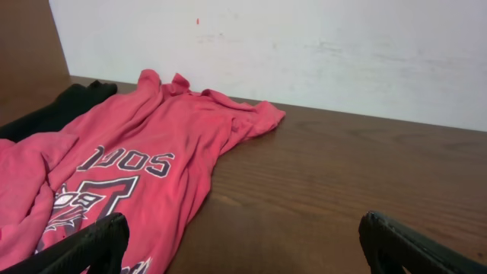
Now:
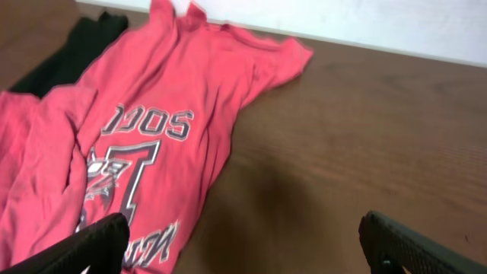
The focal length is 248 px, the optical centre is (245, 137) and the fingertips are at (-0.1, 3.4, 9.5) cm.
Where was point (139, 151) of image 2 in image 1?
[115, 186]
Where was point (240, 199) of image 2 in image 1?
[219, 235]
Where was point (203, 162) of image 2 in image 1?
[182, 197]
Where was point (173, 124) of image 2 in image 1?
[153, 162]
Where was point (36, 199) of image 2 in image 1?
out of view
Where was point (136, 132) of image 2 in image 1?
[114, 168]
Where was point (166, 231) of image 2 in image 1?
[136, 269]
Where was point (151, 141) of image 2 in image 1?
[129, 177]
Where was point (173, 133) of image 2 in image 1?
[152, 170]
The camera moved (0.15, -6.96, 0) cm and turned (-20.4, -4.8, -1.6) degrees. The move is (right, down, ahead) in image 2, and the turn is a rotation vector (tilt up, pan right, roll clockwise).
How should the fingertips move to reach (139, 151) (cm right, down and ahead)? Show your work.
Same point in image 1: (115, 186)
Lens distortion: small
With the camera's turn undone = (115, 186) rotated by (20.4, 4.8, 1.6) degrees = (141, 93)
Disparity in y = 93 − 151 = -58 px
Pixels from centre = 93 − 137 = -44 px
Depth = (focal length × move down − pixels from centre × move ahead) / disparity = (248 × (-6.96) − (-44) × 0) / (-58) = (-1726.08 − 0) / (-58) = -1726.08 / (-58) = 29.8 cm
Right of the camera = (x − centre x) × depth / focal length = (139 − 245) × 29.8 / 248 = -12.7 cm
Down from the camera = (y − centre y) × depth / focal length = (151 − 137) × 29.8 / 248 = 1.7 cm
From the fingertips = (right, down, depth) − fingertips = (-12.7, 1.7, 29.8) − (-0.1, 3.4, 9.5) = (-12.6, -1.7, 20.3) cm
If I closed now, would that point be between the fingertips? no
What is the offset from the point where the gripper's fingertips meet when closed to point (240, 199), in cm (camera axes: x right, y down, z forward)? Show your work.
Same point in image 1: (219, 235)
Lens distortion: small
With the camera's turn undone = (219, 235) rotated by (20.4, 4.8, 1.6) degrees = (240, 141)
Disparity in y = 141 − 199 = -58 px
Pixels from centre = 141 − 137 = 4 px
Depth = (focal length × move down − pixels from centre × move ahead) / disparity = (248 × (-6.96) − 4 × 0) / (-58) = (-1726.08 − 0) / (-58) = -1726.08 / (-58) = 29.8 cm
Right of the camera = (x − centre x) × depth / focal length = (240 − 245) × 29.8 / 248 = -0.6 cm
Down from the camera = (y − centre y) × depth / focal length = (199 − 137) × 29.8 / 248 = 7.5 cm
From the fingertips = (right, down, depth) − fingertips = (-0.6, 7.5, 29.8) − (-0.1, 3.4, 9.5) = (-0.5, 4.1, 20.3) cm
If I closed now, would that point be between the fingertips? no
